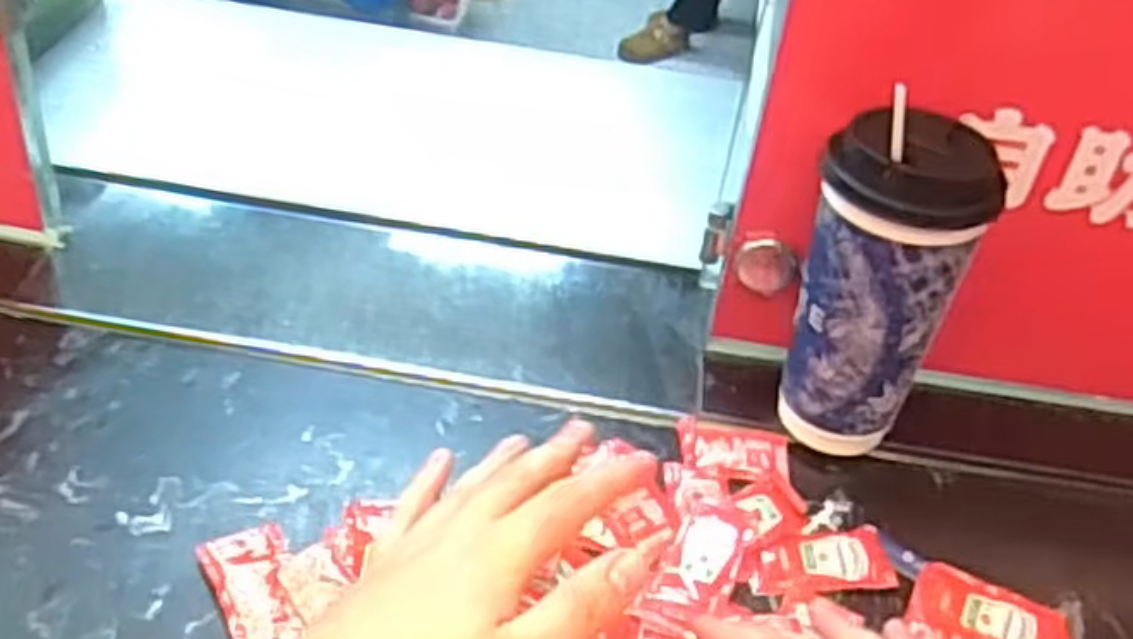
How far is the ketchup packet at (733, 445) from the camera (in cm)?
63.0
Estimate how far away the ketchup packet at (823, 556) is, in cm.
58.0
